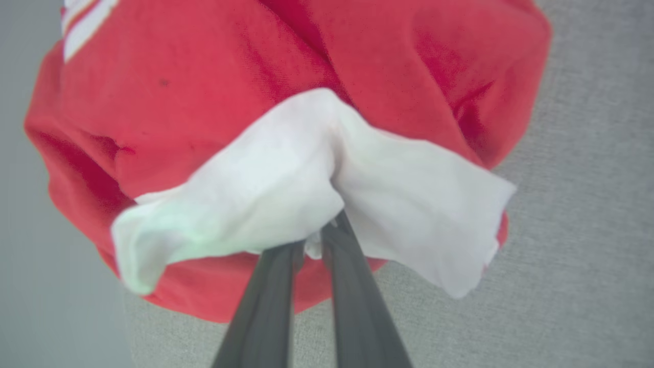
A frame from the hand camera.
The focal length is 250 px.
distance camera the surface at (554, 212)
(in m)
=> 0.117 m
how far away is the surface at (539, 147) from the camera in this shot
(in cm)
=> 11.3 cm
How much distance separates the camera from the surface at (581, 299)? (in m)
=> 0.123 m
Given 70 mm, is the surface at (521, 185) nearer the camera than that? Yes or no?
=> no
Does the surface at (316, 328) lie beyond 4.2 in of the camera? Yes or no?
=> yes
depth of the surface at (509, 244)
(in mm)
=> 123 mm
